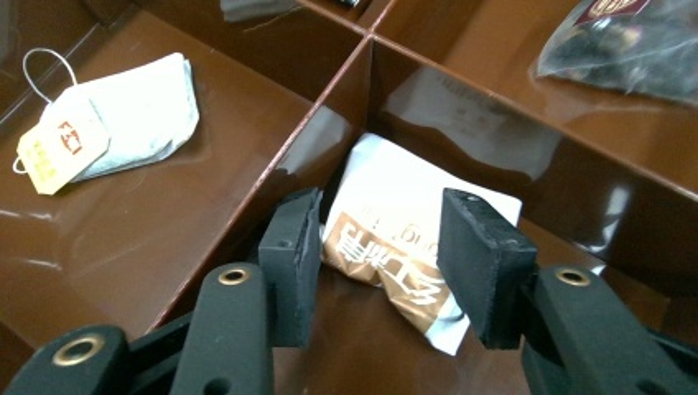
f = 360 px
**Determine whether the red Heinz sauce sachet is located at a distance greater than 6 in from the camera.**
no red Heinz sauce sachet visible

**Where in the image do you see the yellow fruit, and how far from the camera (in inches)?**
yellow fruit not found

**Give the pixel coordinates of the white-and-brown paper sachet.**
(404, 247)

